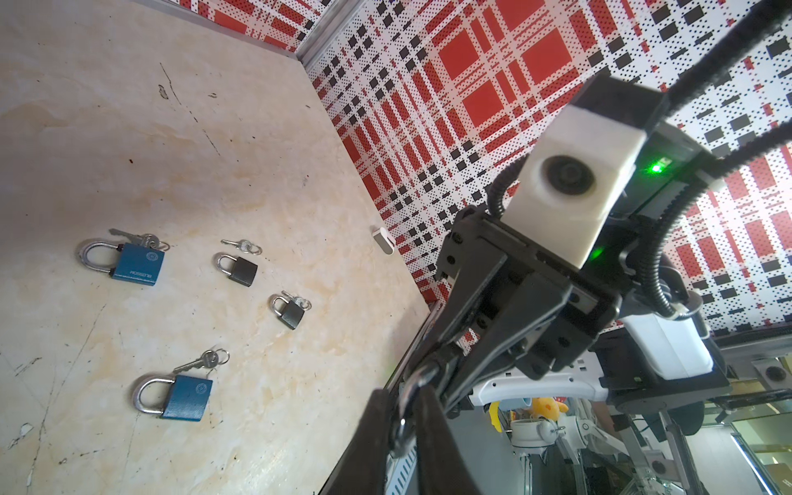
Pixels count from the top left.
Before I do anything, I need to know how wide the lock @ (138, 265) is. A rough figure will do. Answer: I'd put it at 0.04 metres.
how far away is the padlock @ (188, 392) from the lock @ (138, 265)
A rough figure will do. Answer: About 0.14 metres apart.
